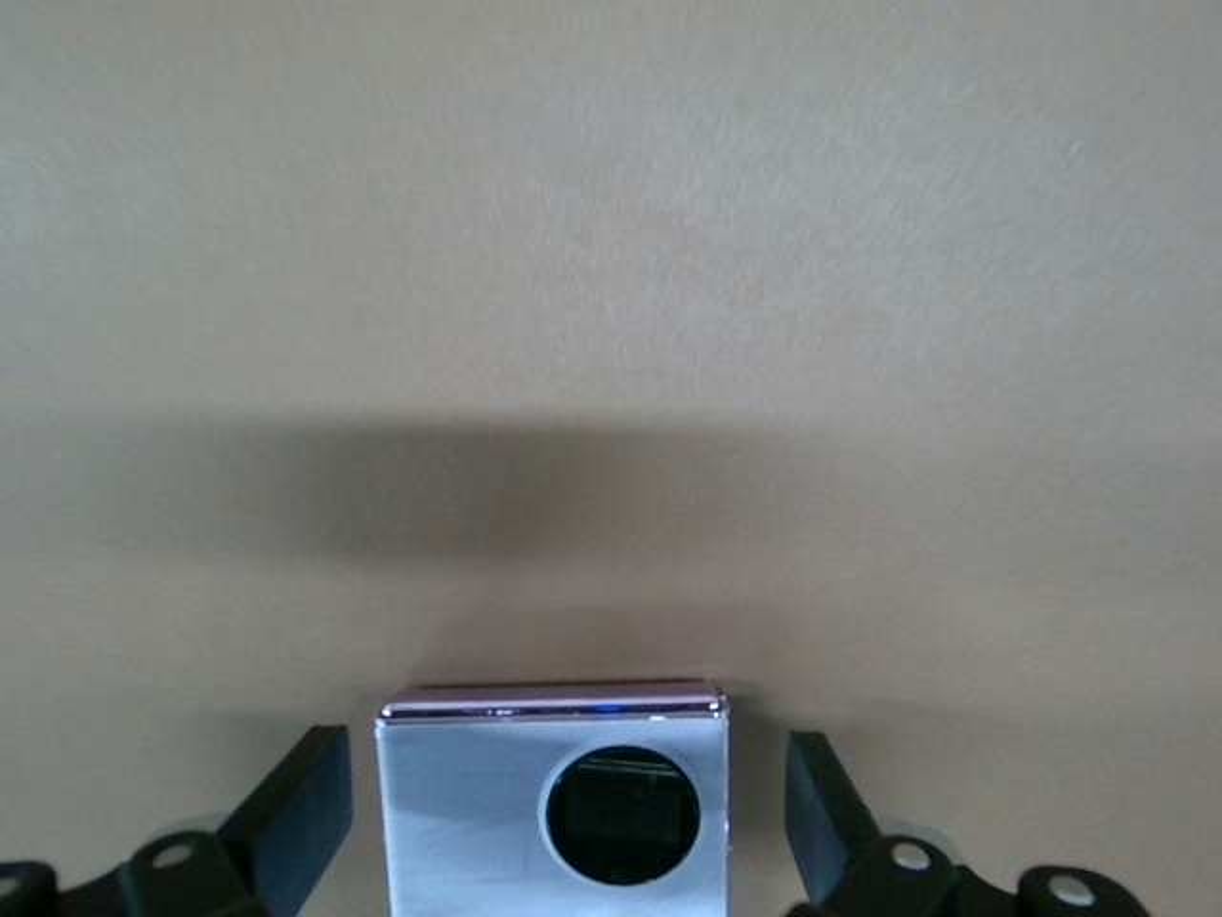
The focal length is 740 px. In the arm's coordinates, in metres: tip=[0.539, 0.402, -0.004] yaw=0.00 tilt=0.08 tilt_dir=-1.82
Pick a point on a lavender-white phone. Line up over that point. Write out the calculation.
Lavender-white phone: pixel (478, 822)
Where the gripper would land: (570, 746)
Gap right in the picture ≈ -0.019 m
Gap up in the picture ≈ -0.010 m
Picture right, in the arm's axes = (cos(yaw), sin(yaw)) = (cos(0.00), sin(0.00)) = (1.000, 0.000)
Picture up, in the arm's axes = (-sin(yaw), cos(yaw)) = (0.000, 1.000)
Move = gap right * picture right + gap up * picture up = -0.019 * (1.000, 0.000) + (-0.010) * (0.000, 1.000) = (-0.019, -0.010) m
New position = tip + move = (0.539, 0.402) + (-0.019, -0.010) = (0.520, 0.392) m
Length of the move = sqrt((-0.019)^2 + (-0.010)^2) = 0.021 m
Already lined up (within 0.02 m)? 0.021 >= 0.02, so no
